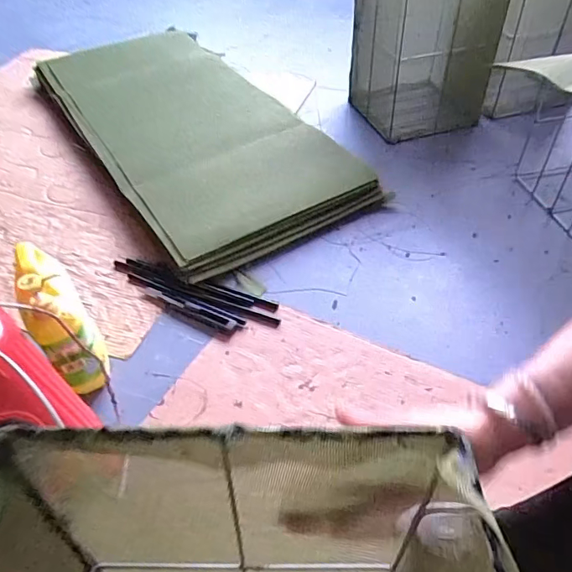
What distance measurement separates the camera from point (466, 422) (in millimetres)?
711

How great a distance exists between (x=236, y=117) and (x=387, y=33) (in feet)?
1.341

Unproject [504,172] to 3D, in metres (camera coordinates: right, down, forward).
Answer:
(0.504, -0.262, 1.129)

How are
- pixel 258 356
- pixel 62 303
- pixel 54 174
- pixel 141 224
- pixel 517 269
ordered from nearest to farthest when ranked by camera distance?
pixel 62 303
pixel 258 356
pixel 517 269
pixel 141 224
pixel 54 174

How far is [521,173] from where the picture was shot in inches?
43.99

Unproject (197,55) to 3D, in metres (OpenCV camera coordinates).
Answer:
(-0.263, -0.683, 1.453)

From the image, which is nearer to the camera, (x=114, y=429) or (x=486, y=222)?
(x=114, y=429)

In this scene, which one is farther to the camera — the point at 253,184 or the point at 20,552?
the point at 253,184

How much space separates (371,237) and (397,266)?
0.297ft

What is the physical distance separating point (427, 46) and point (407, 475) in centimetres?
114.5

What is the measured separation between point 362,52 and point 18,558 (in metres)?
1.222

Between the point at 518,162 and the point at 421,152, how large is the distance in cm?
22.2

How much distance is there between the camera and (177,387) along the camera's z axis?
76.9 cm

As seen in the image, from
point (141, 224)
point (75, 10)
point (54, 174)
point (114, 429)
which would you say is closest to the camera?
point (114, 429)

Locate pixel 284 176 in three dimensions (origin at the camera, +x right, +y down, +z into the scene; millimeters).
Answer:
(-3, -231, 1033)

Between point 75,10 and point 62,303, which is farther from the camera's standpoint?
point 75,10

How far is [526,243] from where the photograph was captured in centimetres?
97.9

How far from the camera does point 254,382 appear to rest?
2.536 ft

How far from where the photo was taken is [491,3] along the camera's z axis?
1.074 m

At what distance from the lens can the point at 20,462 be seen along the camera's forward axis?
30.4 centimetres

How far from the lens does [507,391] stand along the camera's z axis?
363mm

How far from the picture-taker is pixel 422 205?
3.449 ft

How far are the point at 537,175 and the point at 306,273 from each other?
59.6 centimetres
